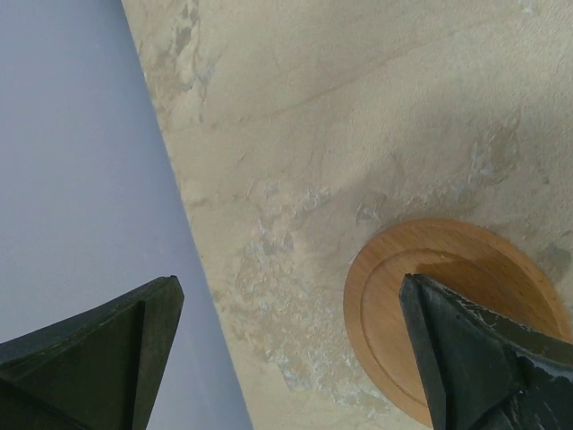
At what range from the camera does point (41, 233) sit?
0.245 metres

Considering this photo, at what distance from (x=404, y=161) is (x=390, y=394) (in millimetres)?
102

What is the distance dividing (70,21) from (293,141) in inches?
8.43

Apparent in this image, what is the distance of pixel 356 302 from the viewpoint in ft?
0.556

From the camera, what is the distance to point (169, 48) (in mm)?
243

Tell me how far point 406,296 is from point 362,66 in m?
0.094

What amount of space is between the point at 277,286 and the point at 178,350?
0.356 feet

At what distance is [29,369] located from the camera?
72 mm

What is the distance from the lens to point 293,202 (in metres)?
0.196

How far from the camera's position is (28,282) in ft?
0.769

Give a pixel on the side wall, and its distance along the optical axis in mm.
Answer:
(35,161), 251 mm

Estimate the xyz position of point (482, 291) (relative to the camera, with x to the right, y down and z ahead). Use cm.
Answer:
(7.0, 2.7, 13.2)

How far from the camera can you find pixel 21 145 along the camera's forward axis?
0.249m

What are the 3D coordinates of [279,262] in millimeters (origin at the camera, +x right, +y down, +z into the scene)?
(-3, 26, 212)

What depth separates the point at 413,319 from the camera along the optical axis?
14.0cm

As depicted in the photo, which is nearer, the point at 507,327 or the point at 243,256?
the point at 507,327

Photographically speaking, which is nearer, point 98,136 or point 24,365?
point 24,365

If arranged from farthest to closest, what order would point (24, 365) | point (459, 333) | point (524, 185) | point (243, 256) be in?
1. point (243, 256)
2. point (524, 185)
3. point (459, 333)
4. point (24, 365)
